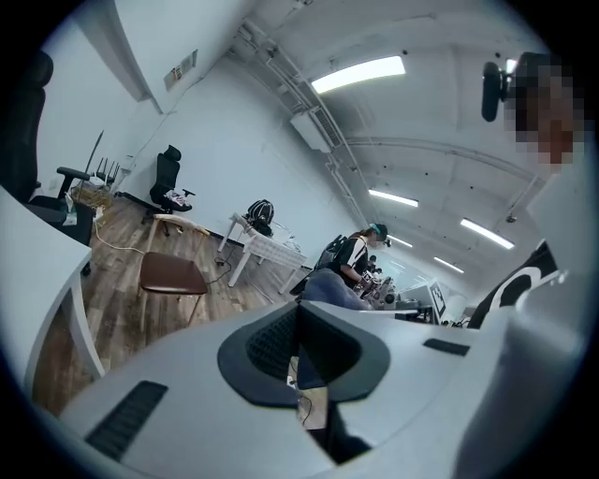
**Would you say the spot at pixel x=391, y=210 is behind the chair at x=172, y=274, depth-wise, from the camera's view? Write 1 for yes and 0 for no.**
1

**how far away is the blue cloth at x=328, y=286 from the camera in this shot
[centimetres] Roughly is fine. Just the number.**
16

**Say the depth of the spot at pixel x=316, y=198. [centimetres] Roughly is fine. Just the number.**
393

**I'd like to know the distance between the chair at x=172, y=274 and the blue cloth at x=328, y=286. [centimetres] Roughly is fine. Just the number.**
93

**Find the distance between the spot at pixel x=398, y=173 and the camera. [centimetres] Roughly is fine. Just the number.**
305

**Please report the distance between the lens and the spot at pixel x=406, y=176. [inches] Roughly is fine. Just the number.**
115

